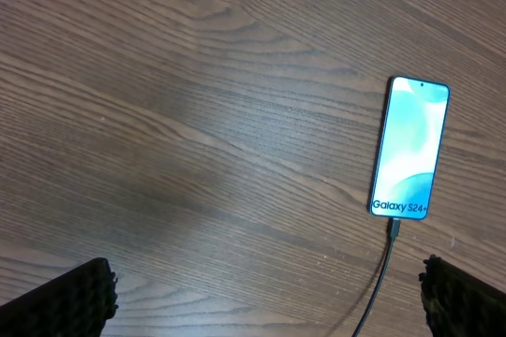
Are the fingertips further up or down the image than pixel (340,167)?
down
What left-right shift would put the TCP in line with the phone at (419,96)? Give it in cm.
17.7 centimeters to the right
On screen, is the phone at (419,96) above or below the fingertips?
above
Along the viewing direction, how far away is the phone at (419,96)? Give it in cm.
33.7 centimeters
